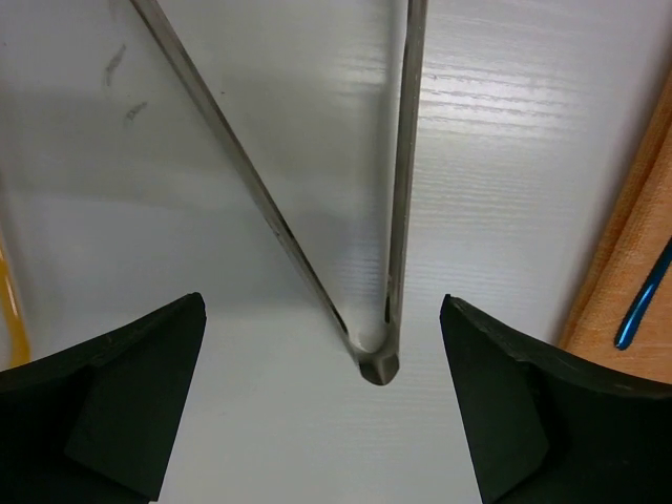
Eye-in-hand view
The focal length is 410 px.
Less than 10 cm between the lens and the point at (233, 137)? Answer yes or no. No.
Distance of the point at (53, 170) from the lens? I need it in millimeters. 167 mm.
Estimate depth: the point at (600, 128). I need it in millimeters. 178 mm.
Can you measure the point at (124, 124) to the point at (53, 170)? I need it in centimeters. 3.7 cm.
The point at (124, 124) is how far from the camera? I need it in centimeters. 16.2 cm.
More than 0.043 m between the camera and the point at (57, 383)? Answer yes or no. Yes.
